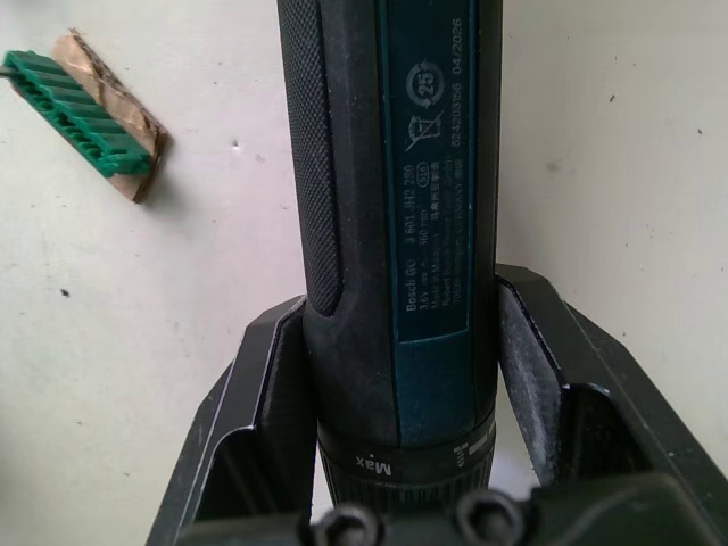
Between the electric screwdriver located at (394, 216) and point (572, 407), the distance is 0.04 m.
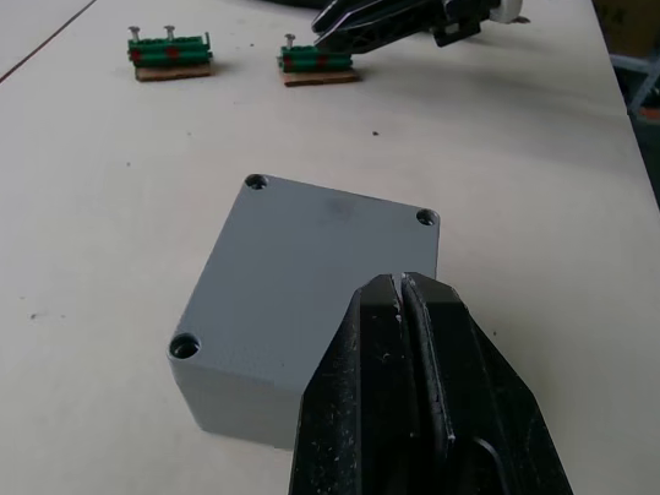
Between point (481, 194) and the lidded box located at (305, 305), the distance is 0.15 m.
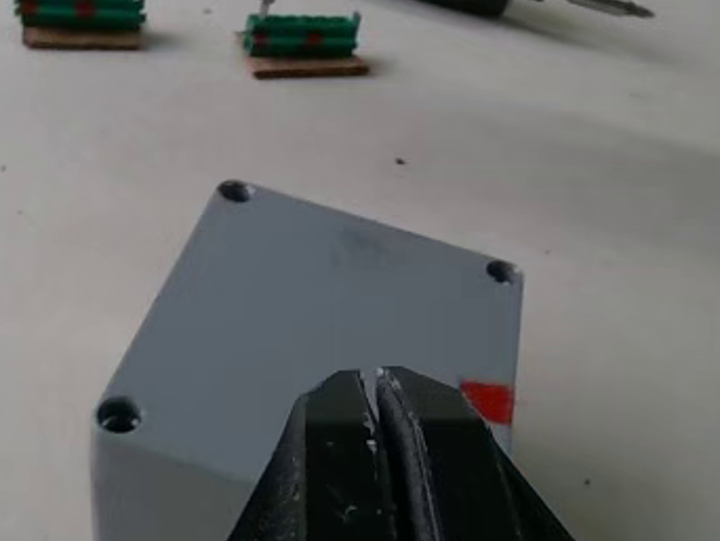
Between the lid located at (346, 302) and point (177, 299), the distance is 0.03 m.
